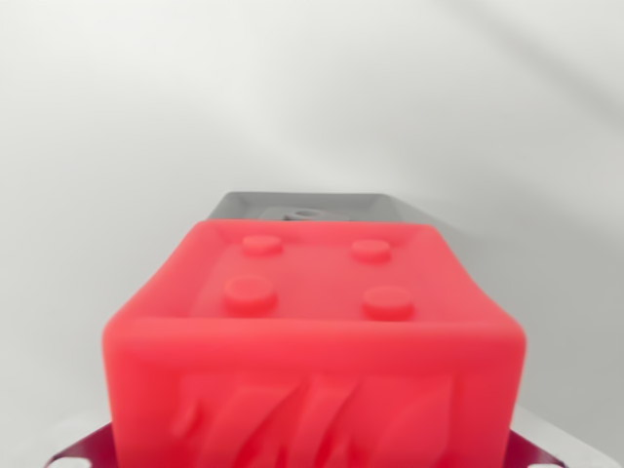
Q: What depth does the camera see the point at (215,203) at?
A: Somewhere near 0.165m.
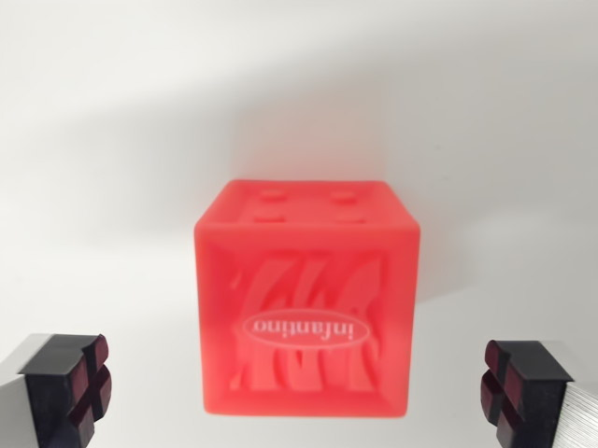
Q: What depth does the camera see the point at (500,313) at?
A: Somewhere near 0.176m.
